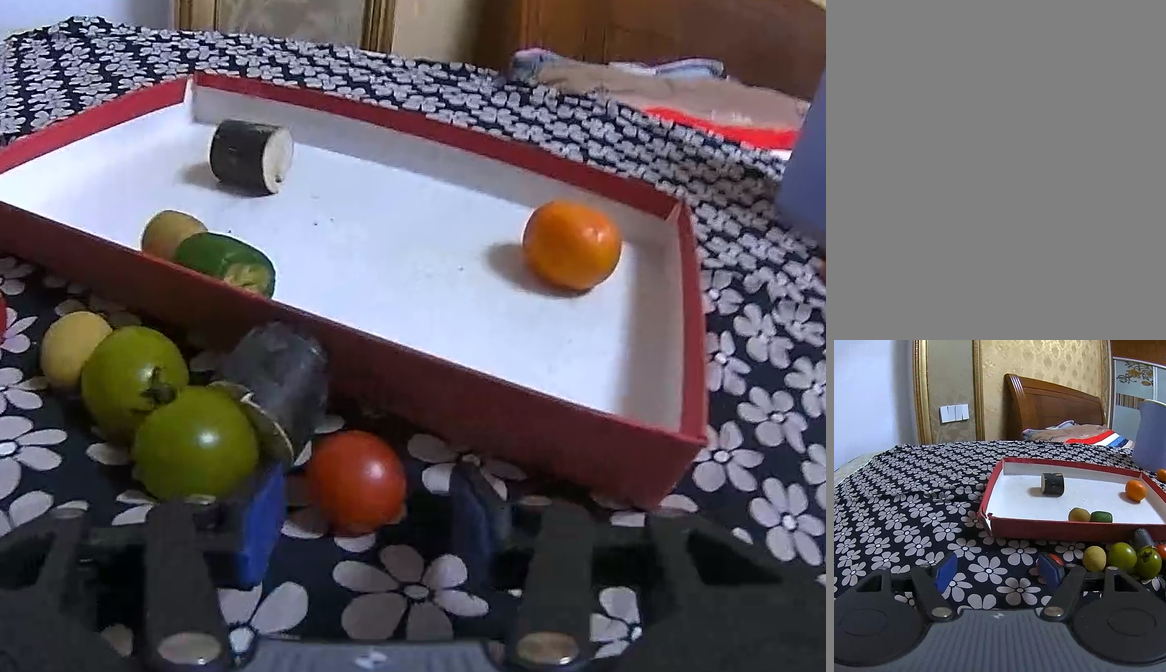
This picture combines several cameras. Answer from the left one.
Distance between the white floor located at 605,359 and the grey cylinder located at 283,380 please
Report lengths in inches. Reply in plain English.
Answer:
A straight line from the white floor located at 605,359 to the grey cylinder located at 283,380 would be 5.3 in long.
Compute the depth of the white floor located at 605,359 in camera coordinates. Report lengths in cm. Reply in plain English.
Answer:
The range from the camera to the white floor located at 605,359 is 23.9 cm.
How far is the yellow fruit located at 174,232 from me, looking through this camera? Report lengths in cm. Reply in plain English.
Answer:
The yellow fruit located at 174,232 lies at roughly 22.3 cm from the camera.
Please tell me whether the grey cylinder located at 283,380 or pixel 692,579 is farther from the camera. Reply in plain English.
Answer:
Comparing pixel 692,579 and the grey cylinder located at 283,380, the more distant object is the grey cylinder located at 283,380.
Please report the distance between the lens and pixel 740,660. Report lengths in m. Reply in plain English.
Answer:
Pixel 740,660 has a depth from the camera of 0.051 m.
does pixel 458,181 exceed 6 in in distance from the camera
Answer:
yep
